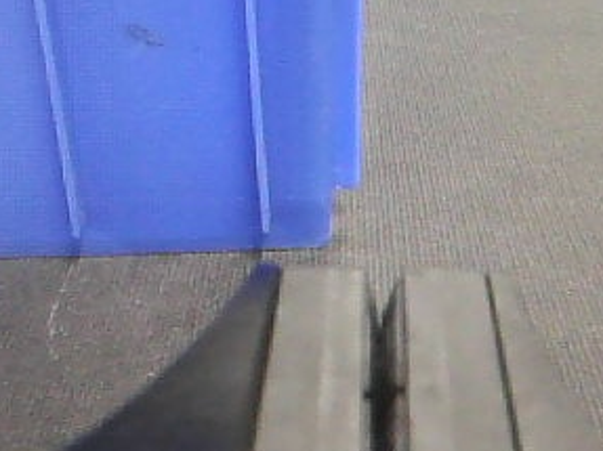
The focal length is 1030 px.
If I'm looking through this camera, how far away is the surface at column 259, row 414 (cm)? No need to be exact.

10

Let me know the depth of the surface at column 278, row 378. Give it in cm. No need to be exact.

10

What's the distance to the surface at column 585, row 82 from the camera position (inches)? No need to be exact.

21

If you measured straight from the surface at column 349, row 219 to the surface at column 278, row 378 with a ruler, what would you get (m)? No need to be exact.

0.32

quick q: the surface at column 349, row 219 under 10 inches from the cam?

no

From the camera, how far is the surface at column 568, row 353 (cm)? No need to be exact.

34

